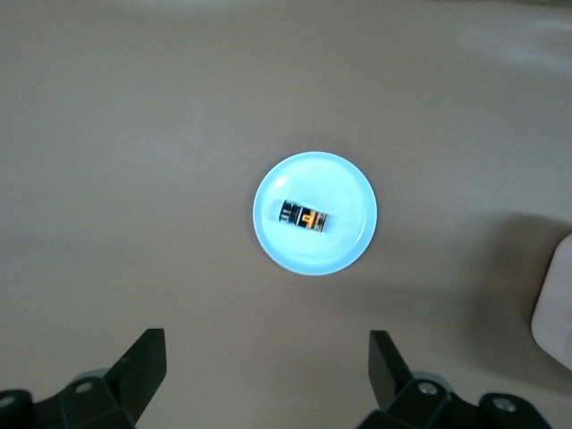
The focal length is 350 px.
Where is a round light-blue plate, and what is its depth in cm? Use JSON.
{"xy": [350, 234], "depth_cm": 53.2}
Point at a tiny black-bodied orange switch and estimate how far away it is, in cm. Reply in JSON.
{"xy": [302, 217], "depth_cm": 50.0}
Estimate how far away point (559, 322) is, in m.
0.462
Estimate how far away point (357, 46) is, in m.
0.517
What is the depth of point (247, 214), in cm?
54.3
